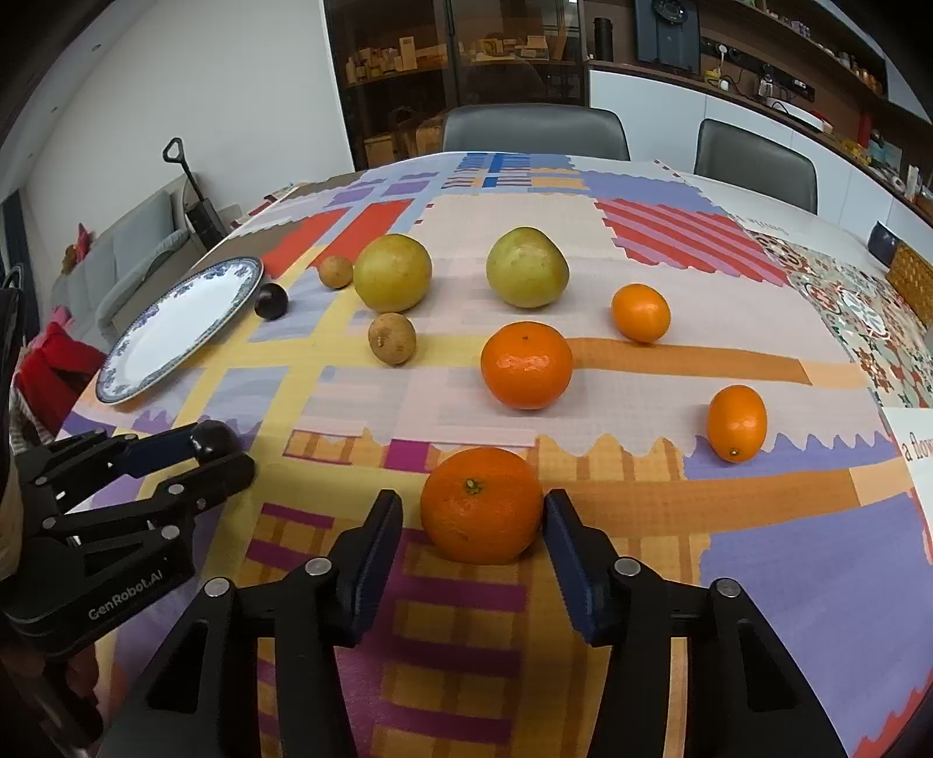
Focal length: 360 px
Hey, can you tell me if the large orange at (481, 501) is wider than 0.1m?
No.
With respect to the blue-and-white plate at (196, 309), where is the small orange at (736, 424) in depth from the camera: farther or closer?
closer
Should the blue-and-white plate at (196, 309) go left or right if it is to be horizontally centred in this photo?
right
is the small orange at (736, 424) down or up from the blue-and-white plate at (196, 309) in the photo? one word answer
down
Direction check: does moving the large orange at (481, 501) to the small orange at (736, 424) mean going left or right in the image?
right
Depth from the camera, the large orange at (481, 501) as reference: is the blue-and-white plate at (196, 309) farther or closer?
farther
